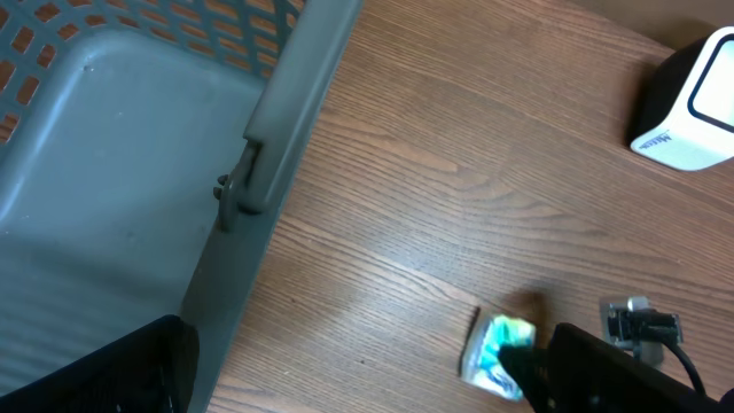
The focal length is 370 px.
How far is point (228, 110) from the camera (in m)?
0.384
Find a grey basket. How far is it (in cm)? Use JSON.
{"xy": [143, 79], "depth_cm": 37.8}
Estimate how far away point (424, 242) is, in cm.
39.0
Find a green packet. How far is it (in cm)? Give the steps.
Position in the image: (498, 330)
Edges: (488, 390), (509, 318)
Apparent size = √((509 − 488)² + (390 − 318)²) = 75 px
True size ≈ 7.4 cm
Depth = focal length × true size ÷ apparent size = 370 × 7.4 ÷ 75 = 36.5 cm
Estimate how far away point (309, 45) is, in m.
0.177
